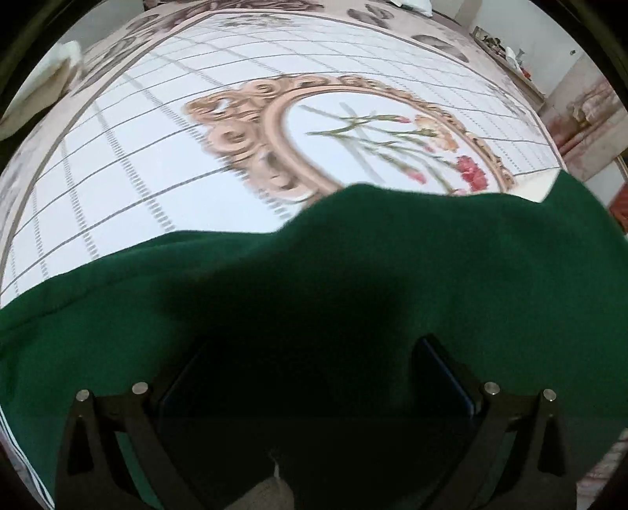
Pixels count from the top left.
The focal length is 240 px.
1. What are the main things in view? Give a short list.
Cloth, patterned bedspread, gripper fingers, curtain
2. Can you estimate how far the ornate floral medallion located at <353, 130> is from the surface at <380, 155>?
3.1 centimetres
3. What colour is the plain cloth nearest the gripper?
Dark green
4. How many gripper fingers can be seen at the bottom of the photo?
There are two gripper fingers.
